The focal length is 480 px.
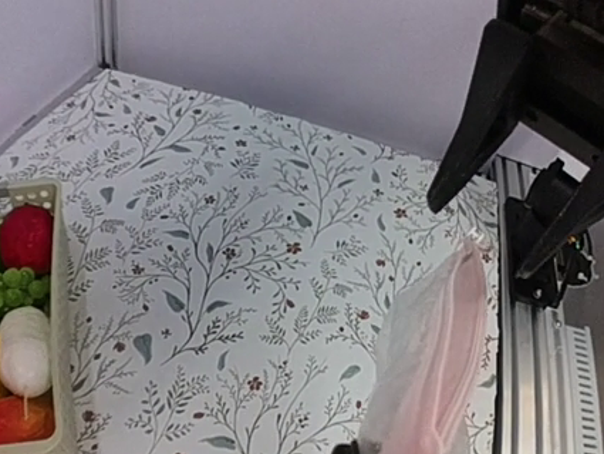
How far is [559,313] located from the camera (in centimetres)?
54.4

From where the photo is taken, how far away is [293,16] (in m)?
0.708

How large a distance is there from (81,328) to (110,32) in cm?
58.7

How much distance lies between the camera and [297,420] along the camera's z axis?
0.421m

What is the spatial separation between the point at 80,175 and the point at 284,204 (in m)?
0.278

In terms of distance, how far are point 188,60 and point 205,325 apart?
1.727 feet

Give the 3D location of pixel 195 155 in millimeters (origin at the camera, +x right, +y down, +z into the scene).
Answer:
(-149, -98, 661)

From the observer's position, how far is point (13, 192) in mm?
462

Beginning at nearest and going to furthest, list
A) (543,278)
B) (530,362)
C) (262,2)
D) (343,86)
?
(530,362) → (543,278) → (262,2) → (343,86)

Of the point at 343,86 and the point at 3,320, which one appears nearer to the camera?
the point at 3,320

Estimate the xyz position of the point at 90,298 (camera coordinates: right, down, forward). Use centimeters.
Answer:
(-22.5, 7.5, 47.8)

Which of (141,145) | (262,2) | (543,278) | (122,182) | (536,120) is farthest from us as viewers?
(262,2)

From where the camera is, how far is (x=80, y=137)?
65.7 cm

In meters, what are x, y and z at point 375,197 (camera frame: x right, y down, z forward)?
(0.101, -0.041, 0.655)

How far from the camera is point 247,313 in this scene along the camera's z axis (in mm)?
497

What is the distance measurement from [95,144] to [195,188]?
177mm

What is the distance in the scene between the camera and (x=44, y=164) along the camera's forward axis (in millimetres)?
607

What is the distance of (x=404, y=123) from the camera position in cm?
77.3

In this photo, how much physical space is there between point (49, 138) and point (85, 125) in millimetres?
61

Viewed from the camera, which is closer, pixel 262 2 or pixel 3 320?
pixel 3 320

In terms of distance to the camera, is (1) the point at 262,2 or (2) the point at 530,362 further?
(1) the point at 262,2

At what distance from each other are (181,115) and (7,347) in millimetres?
473

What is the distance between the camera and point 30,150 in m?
0.621
